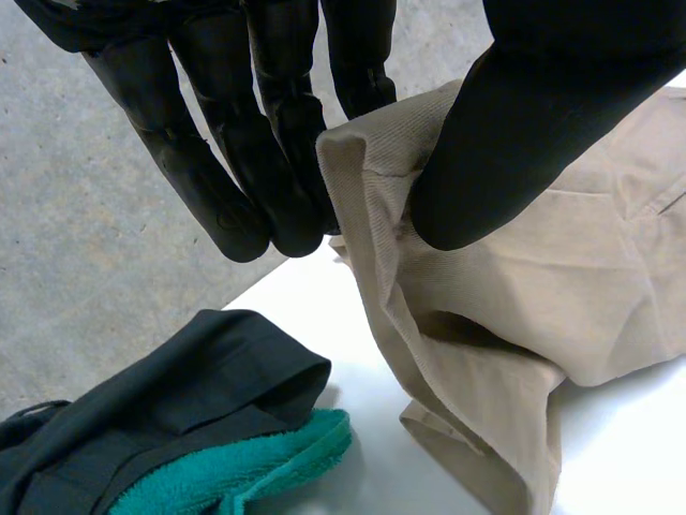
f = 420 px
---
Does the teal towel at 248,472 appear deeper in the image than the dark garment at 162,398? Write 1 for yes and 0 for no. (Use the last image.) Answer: 0
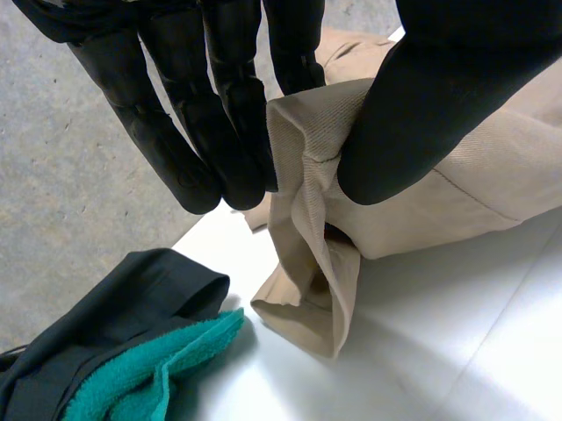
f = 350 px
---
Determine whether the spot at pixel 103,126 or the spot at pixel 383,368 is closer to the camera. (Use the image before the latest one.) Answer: the spot at pixel 383,368
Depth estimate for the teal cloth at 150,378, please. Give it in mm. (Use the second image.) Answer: around 252 mm
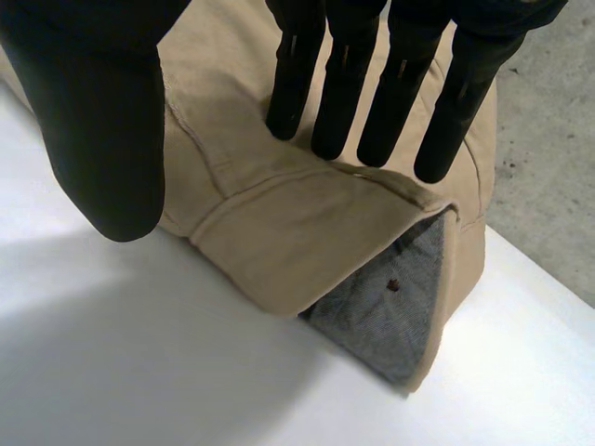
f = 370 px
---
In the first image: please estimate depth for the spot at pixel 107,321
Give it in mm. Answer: around 544 mm
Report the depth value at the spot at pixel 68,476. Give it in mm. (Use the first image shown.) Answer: around 223 mm
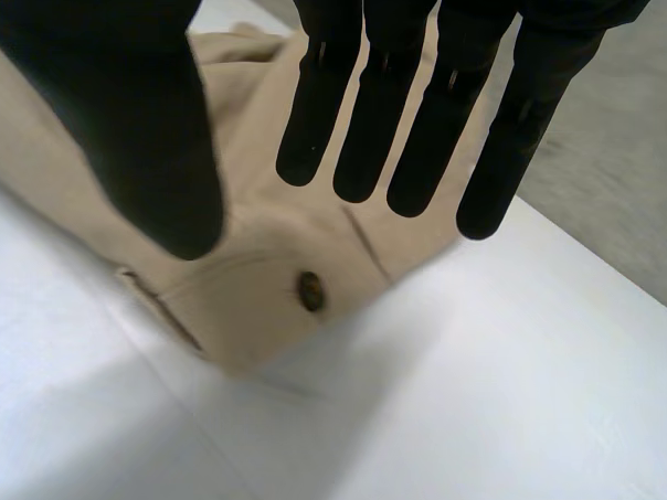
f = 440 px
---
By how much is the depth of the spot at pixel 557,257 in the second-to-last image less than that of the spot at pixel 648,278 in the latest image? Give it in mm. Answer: 74 mm
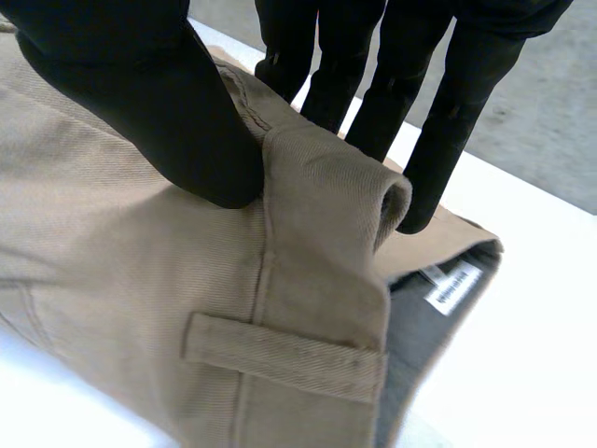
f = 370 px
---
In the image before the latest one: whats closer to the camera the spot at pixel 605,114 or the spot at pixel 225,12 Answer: the spot at pixel 605,114
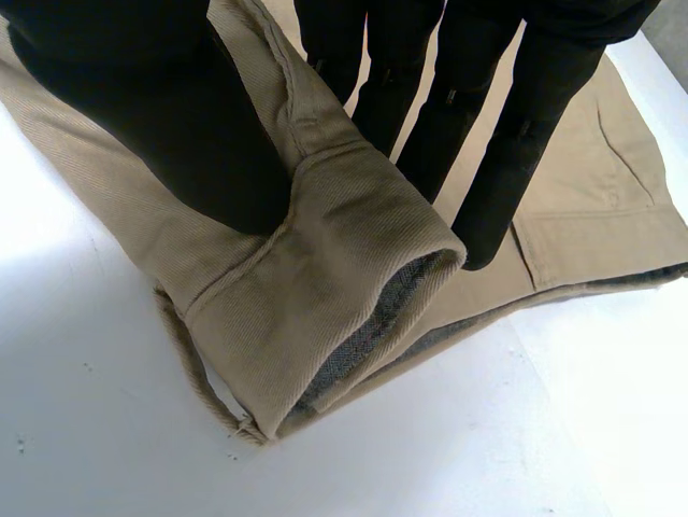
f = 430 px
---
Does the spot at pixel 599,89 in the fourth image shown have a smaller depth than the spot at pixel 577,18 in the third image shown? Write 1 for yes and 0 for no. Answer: 0
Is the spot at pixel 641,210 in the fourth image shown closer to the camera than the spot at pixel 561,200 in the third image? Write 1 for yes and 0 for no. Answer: 0
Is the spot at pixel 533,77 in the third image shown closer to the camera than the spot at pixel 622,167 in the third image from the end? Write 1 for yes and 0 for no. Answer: 1
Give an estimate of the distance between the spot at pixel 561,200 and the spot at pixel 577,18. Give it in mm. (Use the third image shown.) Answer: around 204 mm
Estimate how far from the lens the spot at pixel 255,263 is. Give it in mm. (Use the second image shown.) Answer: around 405 mm
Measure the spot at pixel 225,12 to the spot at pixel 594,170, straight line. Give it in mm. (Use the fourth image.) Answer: around 556 mm
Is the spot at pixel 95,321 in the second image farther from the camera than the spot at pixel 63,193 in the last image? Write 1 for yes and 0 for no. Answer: 1
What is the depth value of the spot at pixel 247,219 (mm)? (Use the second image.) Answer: around 509 mm
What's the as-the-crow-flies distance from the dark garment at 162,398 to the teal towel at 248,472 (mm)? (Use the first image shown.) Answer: around 91 mm
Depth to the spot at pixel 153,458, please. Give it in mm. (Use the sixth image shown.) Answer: around 109 mm
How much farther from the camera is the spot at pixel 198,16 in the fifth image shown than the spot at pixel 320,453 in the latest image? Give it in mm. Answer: 729 mm
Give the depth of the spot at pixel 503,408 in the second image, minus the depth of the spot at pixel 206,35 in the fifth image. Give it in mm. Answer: -639 mm
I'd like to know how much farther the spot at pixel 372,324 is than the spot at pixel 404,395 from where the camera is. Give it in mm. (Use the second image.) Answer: around 47 mm
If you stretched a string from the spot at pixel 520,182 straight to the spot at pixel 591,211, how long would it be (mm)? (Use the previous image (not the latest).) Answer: around 114 mm
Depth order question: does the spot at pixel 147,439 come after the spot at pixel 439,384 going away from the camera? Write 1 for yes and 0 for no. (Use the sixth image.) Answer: 0
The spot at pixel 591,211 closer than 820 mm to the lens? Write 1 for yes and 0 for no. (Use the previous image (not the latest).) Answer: 1
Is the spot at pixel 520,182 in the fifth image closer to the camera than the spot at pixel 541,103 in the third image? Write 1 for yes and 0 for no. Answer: 0
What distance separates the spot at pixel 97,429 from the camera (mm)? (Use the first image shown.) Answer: around 247 mm
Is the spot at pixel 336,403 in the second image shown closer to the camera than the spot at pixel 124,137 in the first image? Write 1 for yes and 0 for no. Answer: 1
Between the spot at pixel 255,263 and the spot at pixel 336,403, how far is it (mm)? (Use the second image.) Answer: around 211 mm
